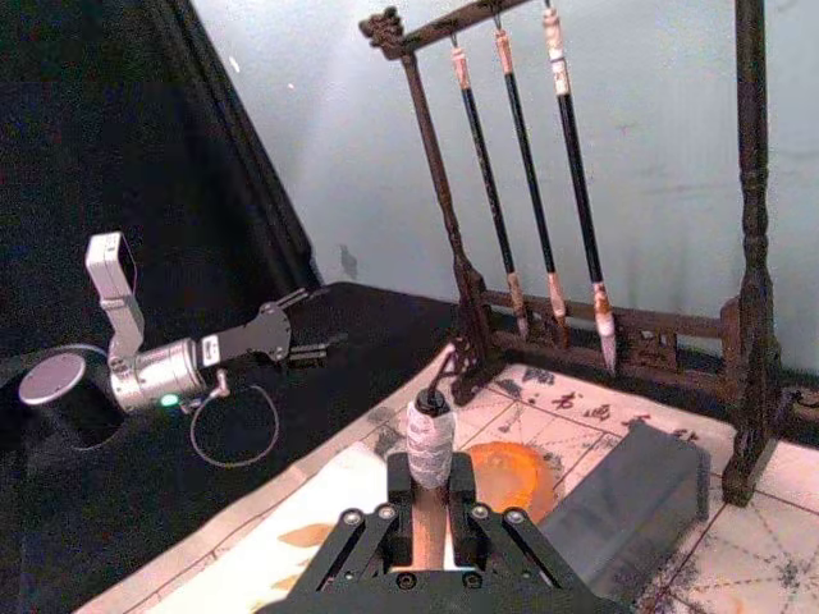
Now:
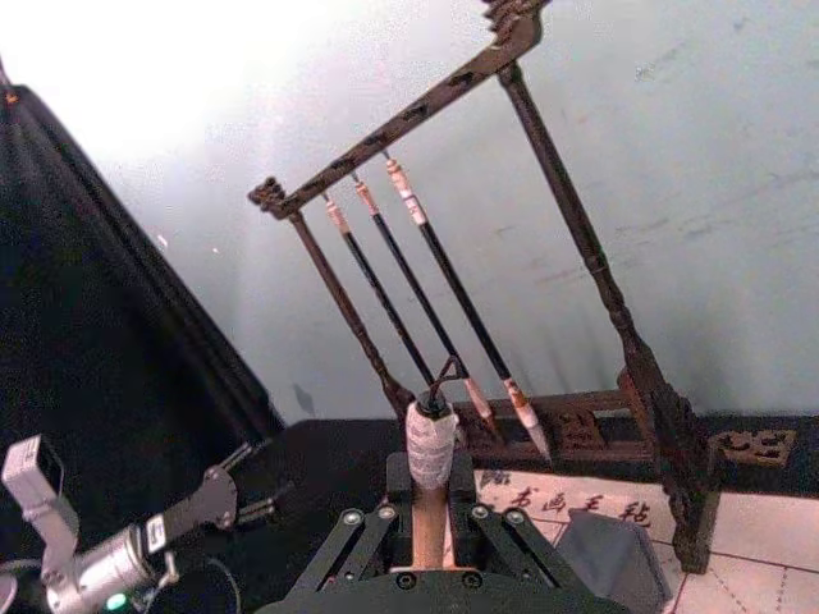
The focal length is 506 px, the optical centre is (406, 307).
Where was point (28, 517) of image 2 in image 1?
[105, 306]
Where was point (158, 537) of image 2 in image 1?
[212, 354]
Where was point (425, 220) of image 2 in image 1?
[567, 91]
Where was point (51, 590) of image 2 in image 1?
[115, 376]
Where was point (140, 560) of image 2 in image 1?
[194, 370]
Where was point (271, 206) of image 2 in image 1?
[385, 42]
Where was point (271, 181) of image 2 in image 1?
[392, 11]
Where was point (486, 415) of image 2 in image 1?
[560, 313]
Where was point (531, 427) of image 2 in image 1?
[605, 336]
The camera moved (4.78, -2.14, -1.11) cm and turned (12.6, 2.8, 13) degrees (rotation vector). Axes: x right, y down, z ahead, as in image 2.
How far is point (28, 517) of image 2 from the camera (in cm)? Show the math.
Same point in image 1: (105, 306)
Lens distortion: small
Without the rotation = (105, 306) rotated by (-12.6, -2.8, -13) degrees = (79, 497)
Shift in x = 79 - 28 = 51 px
Pixels from centre = 79 - 406 = -327 px
Depth = (focal length · move right - pixels from centre · move ahead) / shift = (506 · 4.78 - (-327) · (-1.11)) / 51 = (2418.68 - 362.97) / 51 = 2055.71 / 51 = 40.3 cm
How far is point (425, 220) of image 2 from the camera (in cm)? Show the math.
Same point in image 1: (567, 91)
Lens distortion: small
Without the rotation = (567, 91) rotated by (-12.6, -2.8, -13) degrees = (494, 189)
Shift in x = 494 - 425 = 69 px
Pixels from centre = 494 - 406 = 88 px
Depth = (focal length · move right - pixels from centre · move ahead) / shift = (506 · 4.78 - 88 · (-1.11)) / 69 = (2418.68 - (-97.68)) / 69 = 2516.36 / 69 = 36.5 cm
